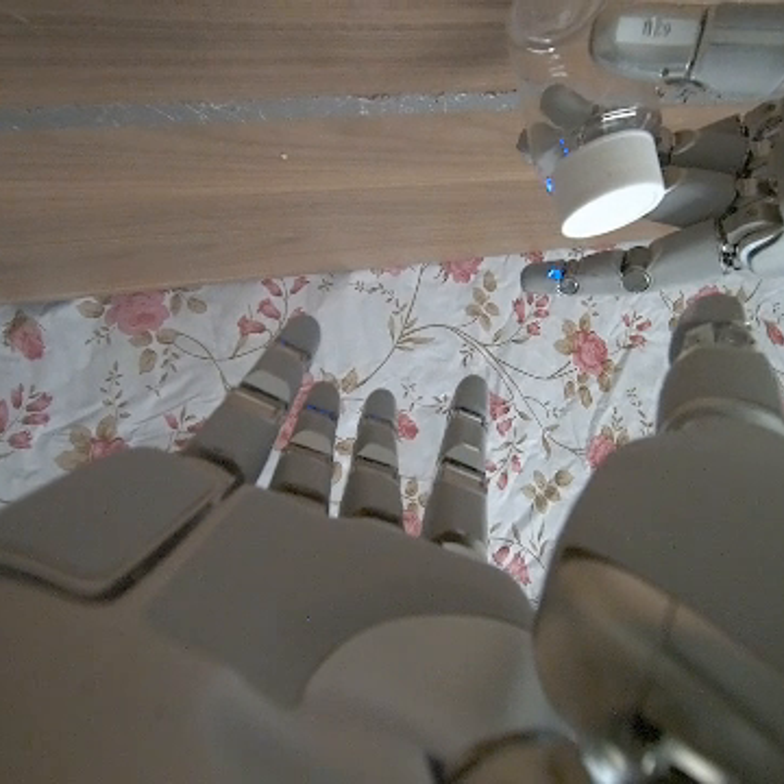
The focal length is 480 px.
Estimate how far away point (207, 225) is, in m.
0.415
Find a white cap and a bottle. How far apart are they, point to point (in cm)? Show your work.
White cap: at (606, 194), depth ≈ 17.2 cm
Bottle: at (593, 116), depth ≈ 17.4 cm
Difference in the image plane ≈ 2.7 cm
Depth difference = 17.4 − 17.2 = 0.2 cm
Distance = √(difference in the image plane² + depth difference²) = √(2.7² + 0.2²) = 2.7 cm
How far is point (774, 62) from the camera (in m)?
0.140
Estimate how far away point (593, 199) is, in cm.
17.4
